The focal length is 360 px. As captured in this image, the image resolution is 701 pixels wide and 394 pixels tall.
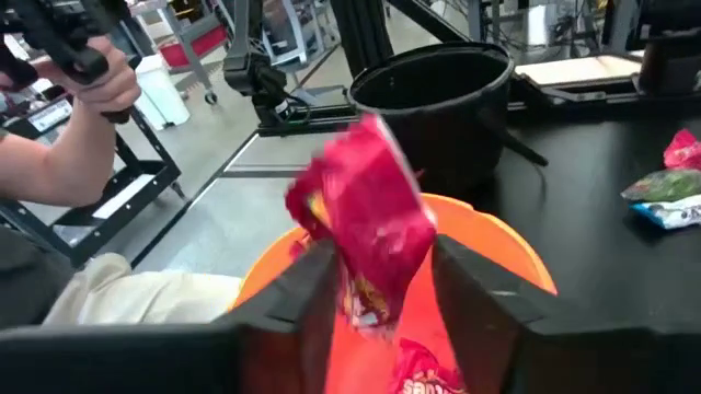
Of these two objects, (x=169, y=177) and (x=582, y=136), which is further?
(x=169, y=177)

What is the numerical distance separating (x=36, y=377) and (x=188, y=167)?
268.8cm

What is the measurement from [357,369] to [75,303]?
1.535 ft

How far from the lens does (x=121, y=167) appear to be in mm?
2269

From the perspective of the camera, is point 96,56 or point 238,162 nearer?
point 96,56

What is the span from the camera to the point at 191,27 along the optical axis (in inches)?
121.37

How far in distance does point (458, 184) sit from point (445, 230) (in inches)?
6.44

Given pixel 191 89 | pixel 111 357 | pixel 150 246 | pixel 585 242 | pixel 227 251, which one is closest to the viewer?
pixel 111 357

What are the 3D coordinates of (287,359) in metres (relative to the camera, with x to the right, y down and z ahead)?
(-0.009, 0.024, 0.051)

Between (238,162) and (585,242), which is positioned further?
(238,162)

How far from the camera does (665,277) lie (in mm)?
279

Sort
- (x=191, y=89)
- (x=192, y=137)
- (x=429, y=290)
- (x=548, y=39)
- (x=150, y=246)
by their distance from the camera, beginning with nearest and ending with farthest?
(x=429, y=290) < (x=150, y=246) < (x=548, y=39) < (x=192, y=137) < (x=191, y=89)

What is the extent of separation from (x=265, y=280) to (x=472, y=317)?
171 mm

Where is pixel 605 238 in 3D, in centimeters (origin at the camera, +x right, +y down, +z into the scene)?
(23.4, 4.0, 32.1)

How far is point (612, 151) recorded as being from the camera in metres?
0.401

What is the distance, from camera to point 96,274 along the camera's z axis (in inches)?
22.50

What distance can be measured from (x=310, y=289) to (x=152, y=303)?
0.569 meters

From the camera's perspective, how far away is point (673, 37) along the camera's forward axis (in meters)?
0.393

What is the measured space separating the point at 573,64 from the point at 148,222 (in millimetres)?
2151

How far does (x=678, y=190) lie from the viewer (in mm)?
321

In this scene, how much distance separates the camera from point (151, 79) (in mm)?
2898

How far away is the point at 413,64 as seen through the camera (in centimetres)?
45.4

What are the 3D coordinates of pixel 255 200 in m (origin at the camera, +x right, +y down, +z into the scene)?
(-0.505, 0.034, 1.940)
